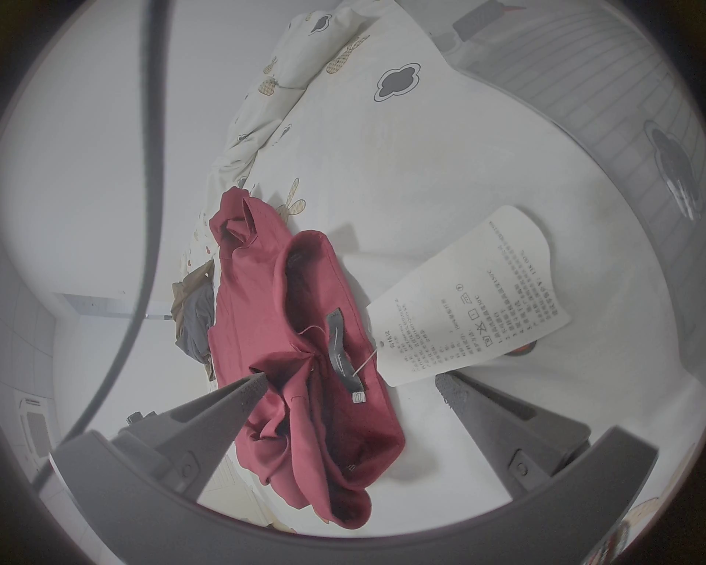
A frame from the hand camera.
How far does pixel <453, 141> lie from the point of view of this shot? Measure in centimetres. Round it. Its depth is about 8 centimetres.
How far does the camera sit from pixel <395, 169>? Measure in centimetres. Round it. That's 11 centimetres.
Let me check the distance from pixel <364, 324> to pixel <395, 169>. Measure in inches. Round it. Close to 4 inches.
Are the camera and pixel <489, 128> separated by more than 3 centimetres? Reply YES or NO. YES.
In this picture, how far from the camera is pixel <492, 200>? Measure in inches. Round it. Its depth is about 3 inches.
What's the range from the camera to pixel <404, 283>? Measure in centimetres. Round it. 9 centimetres or so.
